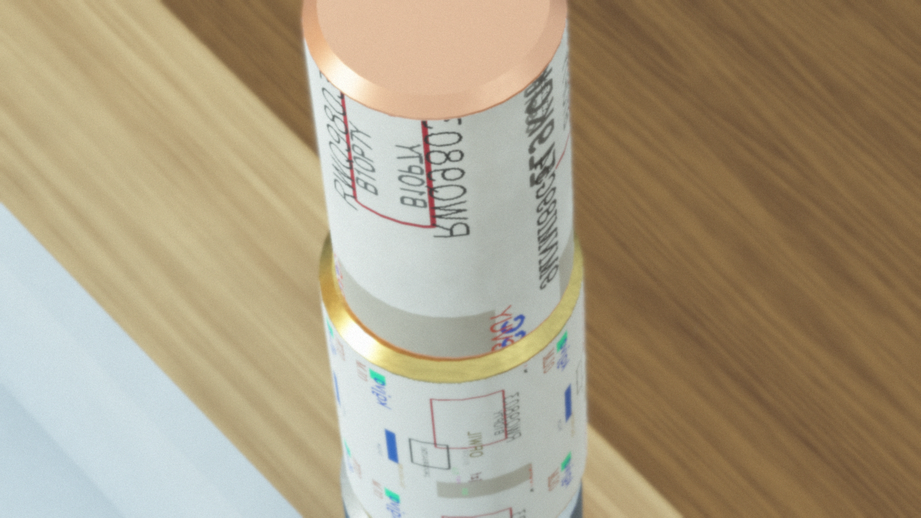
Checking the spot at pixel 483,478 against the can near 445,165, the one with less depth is the can near 445,165.
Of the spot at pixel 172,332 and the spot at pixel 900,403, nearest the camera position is the spot at pixel 172,332.
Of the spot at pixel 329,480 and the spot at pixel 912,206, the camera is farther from the spot at pixel 912,206.
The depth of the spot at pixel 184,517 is one hundred twelve centimetres.
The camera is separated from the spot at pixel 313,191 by one hundred twenty-six centimetres.
